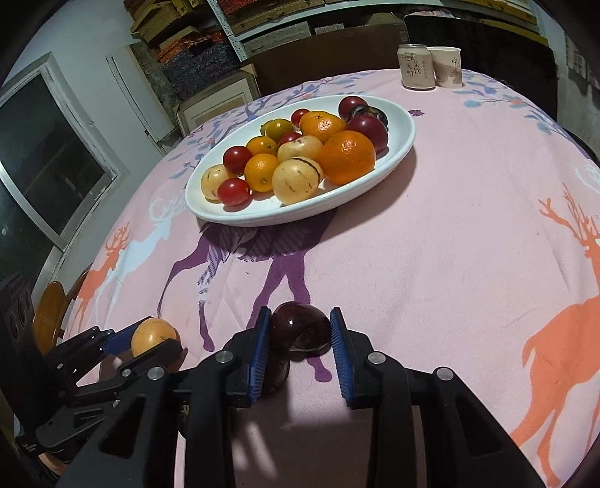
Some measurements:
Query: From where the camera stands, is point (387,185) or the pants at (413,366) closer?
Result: Pants not visible
Query: If you stretched a string from point (317,129) straight to the half-hidden dark fruit at (300,332), how long would it be (centimeters)? Leave out the unit.
Result: 18.1
